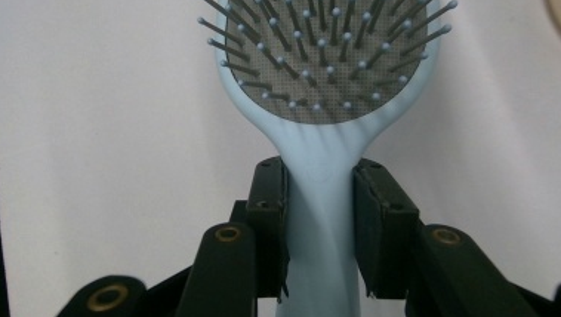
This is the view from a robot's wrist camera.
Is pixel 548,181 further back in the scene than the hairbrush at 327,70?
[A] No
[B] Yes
[B]

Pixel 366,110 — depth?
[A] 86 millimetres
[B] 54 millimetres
[A]

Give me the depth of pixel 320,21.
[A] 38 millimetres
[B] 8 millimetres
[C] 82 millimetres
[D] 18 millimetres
[C]

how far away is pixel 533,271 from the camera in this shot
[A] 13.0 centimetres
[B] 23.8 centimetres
[A]

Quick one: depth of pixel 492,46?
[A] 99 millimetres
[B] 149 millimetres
[B]

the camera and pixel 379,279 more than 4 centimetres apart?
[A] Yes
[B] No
[A]

